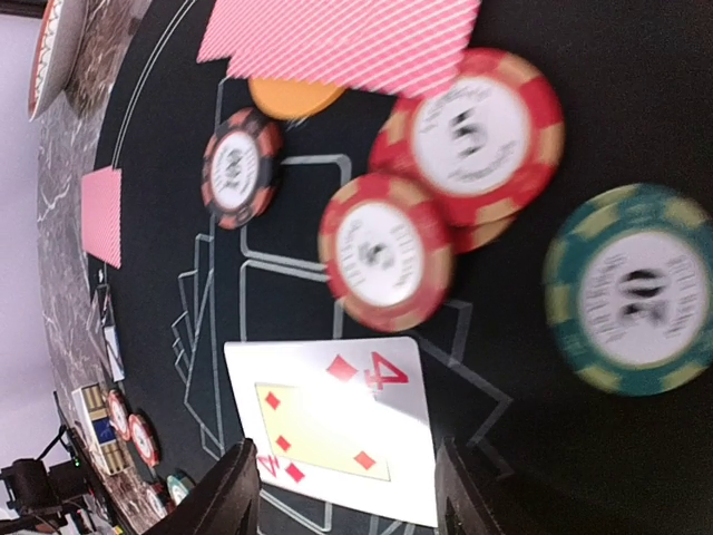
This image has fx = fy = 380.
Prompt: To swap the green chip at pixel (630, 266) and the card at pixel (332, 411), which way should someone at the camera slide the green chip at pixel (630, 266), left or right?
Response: Left

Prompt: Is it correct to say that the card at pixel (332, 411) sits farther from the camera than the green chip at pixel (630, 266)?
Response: Yes

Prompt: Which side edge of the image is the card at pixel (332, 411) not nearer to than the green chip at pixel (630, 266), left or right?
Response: Right

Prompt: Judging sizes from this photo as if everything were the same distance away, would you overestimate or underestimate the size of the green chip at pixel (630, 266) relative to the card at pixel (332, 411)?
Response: Overestimate

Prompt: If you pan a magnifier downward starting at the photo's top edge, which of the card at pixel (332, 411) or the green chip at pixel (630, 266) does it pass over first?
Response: The green chip

